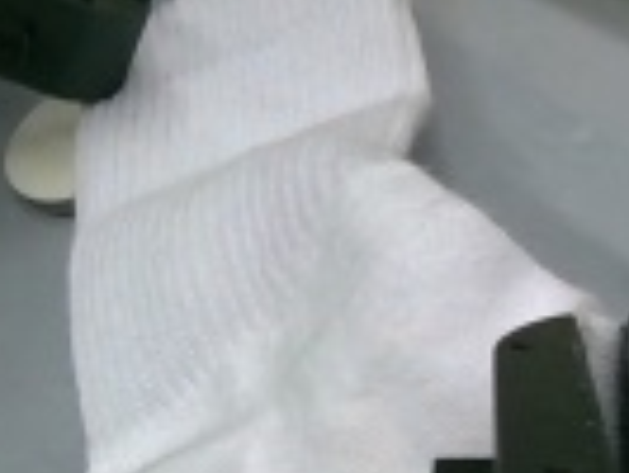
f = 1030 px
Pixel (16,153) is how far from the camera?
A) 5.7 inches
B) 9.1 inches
B) 9.1 inches
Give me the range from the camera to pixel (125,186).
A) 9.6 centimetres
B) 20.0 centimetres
B) 20.0 centimetres
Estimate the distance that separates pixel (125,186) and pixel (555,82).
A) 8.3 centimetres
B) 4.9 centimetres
A) 8.3 centimetres
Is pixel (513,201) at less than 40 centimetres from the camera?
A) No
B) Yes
B) Yes
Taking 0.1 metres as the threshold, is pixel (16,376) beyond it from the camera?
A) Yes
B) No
A) Yes
